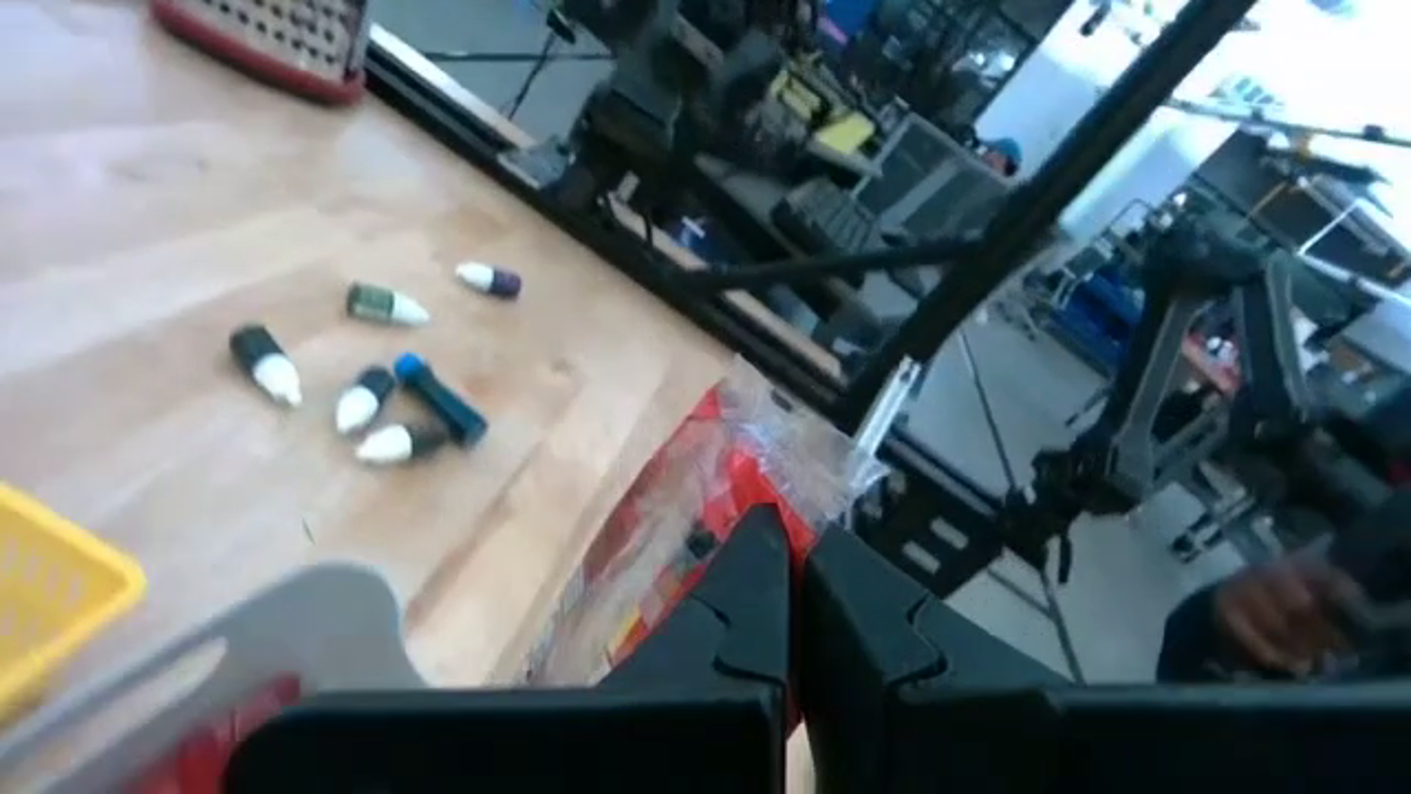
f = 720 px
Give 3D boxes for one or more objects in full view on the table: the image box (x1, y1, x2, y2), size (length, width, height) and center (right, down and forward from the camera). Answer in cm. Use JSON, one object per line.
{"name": "small bottle with white cap", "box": [229, 324, 302, 406], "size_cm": [4.7, 1.4, 1.8], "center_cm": [-22.4, -1.3, 36.3]}
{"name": "small bottle with white cap", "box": [355, 423, 450, 465], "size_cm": [4.4, 1.5, 1.7], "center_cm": [-16.0, 2.7, 37.8]}
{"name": "small bottle with white cap", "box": [335, 366, 397, 434], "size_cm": [4.1, 1.8, 1.6], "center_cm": [-18.5, 0.4, 38.6]}

